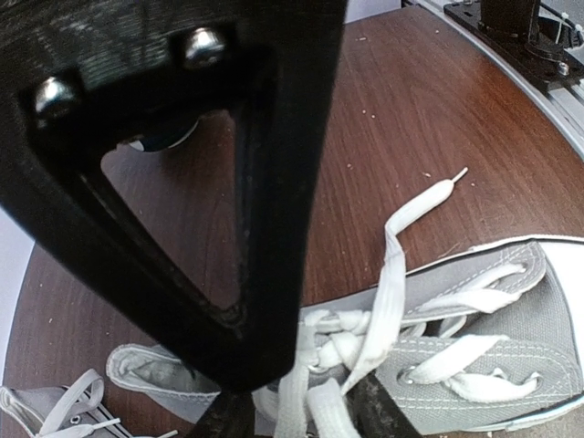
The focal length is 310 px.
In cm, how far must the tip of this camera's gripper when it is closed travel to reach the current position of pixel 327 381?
1.5

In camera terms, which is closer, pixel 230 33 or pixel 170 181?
pixel 230 33

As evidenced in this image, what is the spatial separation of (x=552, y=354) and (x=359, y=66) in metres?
0.302

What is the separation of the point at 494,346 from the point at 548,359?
0.083 ft

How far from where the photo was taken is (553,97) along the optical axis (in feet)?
0.604

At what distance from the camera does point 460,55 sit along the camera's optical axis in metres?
0.247

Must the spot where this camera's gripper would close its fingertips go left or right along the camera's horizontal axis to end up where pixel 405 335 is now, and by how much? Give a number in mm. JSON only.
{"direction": "right", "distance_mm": 35}

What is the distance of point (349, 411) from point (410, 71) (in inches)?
11.32

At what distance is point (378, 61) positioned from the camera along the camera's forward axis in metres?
0.283

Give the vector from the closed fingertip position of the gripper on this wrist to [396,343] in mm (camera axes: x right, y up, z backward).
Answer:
(31, 14, -1)

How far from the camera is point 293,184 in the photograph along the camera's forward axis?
0.157 ft

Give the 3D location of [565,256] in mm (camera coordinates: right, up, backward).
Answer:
(117, -13, -100)

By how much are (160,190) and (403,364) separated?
0.291m

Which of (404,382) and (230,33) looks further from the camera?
(404,382)

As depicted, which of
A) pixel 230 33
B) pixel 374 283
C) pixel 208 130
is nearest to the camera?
pixel 230 33

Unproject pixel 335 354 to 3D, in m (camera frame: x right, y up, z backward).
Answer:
(0.011, -0.039, -0.089)

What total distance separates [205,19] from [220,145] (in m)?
0.283

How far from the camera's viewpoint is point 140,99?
0.038 meters

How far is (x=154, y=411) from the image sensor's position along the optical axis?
0.174m

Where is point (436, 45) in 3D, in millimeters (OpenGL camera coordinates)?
(147, 197, -268)

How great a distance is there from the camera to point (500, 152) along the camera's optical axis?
7.13 inches

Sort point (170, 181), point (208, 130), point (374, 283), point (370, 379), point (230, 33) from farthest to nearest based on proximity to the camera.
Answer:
1. point (208, 130)
2. point (170, 181)
3. point (374, 283)
4. point (370, 379)
5. point (230, 33)

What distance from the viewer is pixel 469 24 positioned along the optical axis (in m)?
0.256

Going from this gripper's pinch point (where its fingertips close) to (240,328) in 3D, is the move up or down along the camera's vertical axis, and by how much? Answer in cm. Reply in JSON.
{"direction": "up", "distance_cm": 3.4}

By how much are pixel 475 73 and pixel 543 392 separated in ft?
0.863

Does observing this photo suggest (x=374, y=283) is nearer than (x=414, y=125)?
Yes

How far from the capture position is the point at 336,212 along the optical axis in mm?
206
